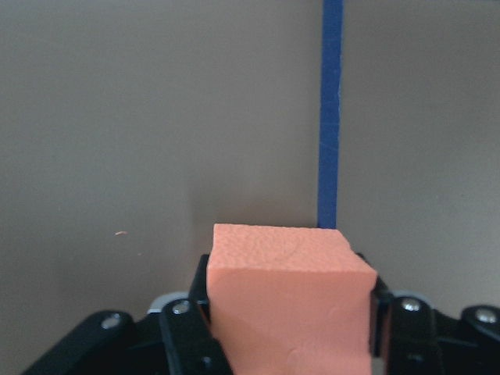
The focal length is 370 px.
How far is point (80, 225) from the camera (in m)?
0.17
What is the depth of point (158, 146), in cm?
16.4
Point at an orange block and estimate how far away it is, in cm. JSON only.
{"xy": [289, 289], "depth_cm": 11.5}
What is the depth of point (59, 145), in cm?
15.9
